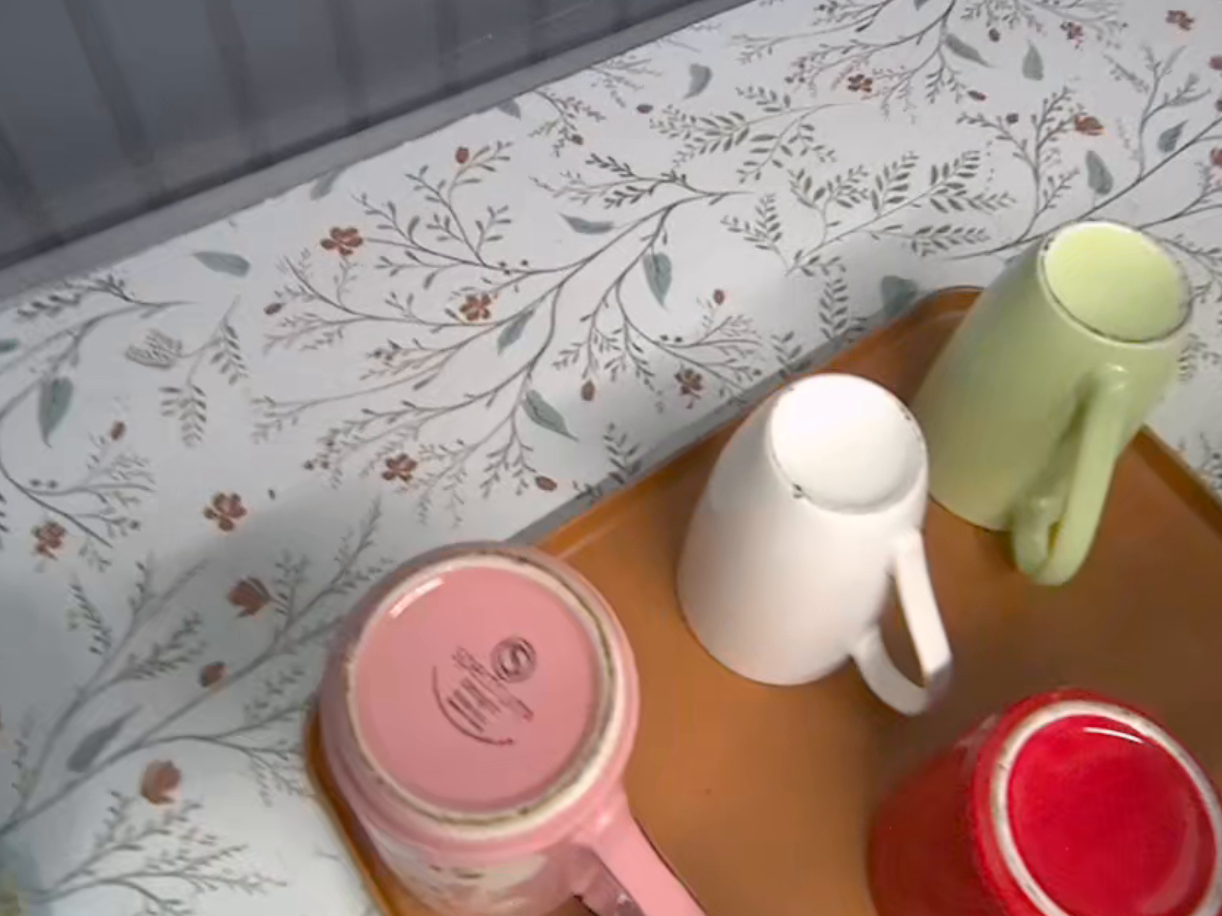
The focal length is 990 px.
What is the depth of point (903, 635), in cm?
40.4
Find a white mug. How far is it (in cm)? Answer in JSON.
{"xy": [810, 523], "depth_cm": 31.2}
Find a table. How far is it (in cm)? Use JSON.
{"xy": [239, 354], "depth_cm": 44.9}
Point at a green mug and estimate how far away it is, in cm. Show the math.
Position in the image: (1051, 369)
Edges: (948, 338), (1137, 431)
Apparent span = √((1137 - 948)² + (431 - 338)²) = 211 px
Physical span ≈ 7.7 cm
Depth = focal length · physical span / apparent span = 990 · 7.7 / 211 = 36.1 cm
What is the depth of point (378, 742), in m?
0.255
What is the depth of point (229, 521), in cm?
41.2
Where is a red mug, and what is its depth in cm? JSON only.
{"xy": [1051, 859], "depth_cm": 28.2}
